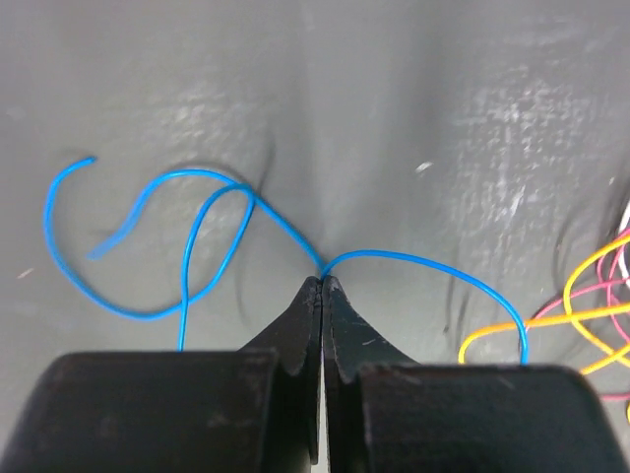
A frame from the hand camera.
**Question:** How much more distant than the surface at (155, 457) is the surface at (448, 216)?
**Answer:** 0.110 metres.

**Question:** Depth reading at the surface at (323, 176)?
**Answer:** 0.137 metres.

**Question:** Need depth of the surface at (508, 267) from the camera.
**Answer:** 0.147 metres.

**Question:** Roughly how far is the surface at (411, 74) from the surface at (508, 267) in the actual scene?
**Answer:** 0.081 metres.

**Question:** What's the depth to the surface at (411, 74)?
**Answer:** 0.119 metres.

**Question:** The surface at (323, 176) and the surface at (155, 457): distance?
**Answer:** 0.115 metres.

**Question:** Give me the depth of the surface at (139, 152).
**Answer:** 0.138 metres.

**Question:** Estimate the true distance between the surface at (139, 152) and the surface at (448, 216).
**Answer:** 0.114 metres.

